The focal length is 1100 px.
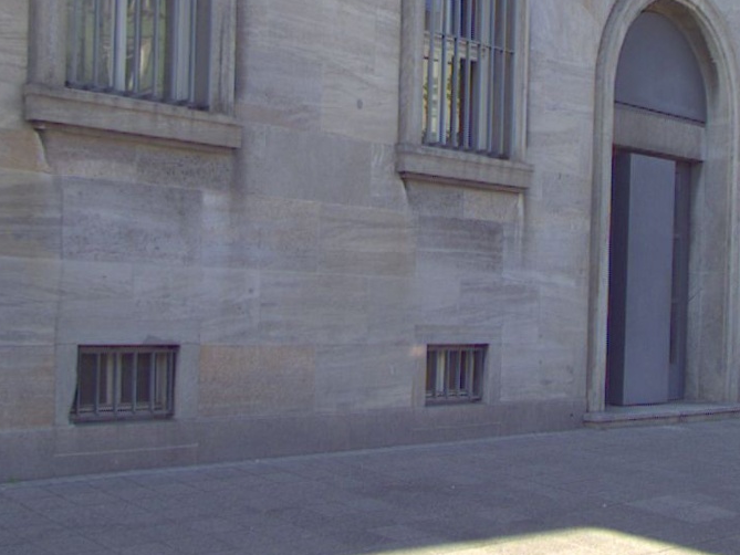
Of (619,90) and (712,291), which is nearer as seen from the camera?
(619,90)

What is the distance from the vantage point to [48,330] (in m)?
7.28

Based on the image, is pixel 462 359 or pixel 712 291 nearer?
pixel 462 359

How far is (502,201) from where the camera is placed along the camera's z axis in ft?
33.8

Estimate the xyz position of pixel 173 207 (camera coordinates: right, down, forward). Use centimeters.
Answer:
(-143, -49, 790)

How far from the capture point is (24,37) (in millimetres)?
7166

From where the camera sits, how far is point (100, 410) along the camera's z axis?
7.57 meters

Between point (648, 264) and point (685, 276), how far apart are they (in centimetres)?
107

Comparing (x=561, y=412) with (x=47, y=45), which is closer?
(x=47, y=45)

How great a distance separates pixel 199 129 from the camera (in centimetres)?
793

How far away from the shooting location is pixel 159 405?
26.5 feet

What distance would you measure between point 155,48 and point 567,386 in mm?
5233

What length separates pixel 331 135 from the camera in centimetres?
887

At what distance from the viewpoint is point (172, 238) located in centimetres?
790

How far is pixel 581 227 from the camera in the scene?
11.1m

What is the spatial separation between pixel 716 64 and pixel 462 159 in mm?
4757

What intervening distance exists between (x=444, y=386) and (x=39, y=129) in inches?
176

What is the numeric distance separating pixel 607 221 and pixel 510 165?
1.59m

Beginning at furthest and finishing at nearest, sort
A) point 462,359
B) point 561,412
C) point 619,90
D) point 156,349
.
point 619,90, point 561,412, point 462,359, point 156,349

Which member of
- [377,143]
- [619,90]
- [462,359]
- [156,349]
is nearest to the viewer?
[156,349]

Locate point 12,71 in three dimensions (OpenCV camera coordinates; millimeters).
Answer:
(-2317, -1287, 7074)

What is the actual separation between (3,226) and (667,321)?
7948 millimetres

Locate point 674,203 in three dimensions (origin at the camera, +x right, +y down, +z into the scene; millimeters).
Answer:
(3451, -802, 12609)
